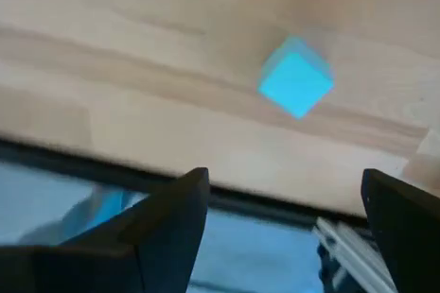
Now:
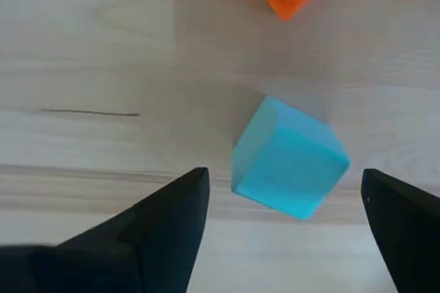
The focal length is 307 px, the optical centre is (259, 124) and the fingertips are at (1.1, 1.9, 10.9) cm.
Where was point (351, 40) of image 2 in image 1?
[353, 6]
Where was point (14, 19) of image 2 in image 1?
out of view
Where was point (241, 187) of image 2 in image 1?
[261, 88]
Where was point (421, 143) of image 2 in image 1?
[392, 88]
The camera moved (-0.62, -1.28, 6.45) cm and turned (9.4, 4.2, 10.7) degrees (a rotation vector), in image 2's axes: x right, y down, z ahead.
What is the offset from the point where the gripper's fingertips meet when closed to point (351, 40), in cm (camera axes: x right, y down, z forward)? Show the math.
Match in image 1: (353, 6)
Lens distortion: small
Corrected for the turn = (353, 6) rotated by (-9.4, -4.2, -10.7) degrees = (308, 50)
Disparity in x = 308 - 351 = -43 px
Pixels from centre = 308 - 259 = 49 px
Depth = (focal length * move right - pixels from centre * move ahead) / disparity = (307 * (-0.62) - 49 * 6.45) / (-43) = (-190.34 - 316.05) / (-43) = -506.39 / (-43) = 11.8 cm
Right of the camera = (x - centre x) * depth / focal length = (351 - 259) * 11.8 / 307 = 3.5 cm
Down from the camera = (y - centre y) * depth / focal length = (40 - 124) * 11.8 / 307 = -3.2 cm
From the fingertips = (right, down, depth) - fingertips = (3.5, -3.2, 11.8) - (1.1, 1.9, 10.9) = (2.4, -5.1, 0.9) cm
Would the fingertips close on that exact spot? no
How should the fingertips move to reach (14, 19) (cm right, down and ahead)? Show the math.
Match in image 1: out of view, so can't triangulate
Depth: about 10.8 cm
Right of the camera = (x - centre x) * depth / focal length = (14 - 259) * 10.8 / 307 = -8.6 cm
Down from the camera = (y - centre y) * depth / focal length = (19 - 124) * 10.8 / 307 = -3.7 cm
From the fingertips = (right, down, depth) - fingertips = (-8.6, -3.7, 10.8) - (1.1, 1.9, 10.9) = (-9.7, -5.6, -0.1) cm
Would the fingertips close on that exact spot? no
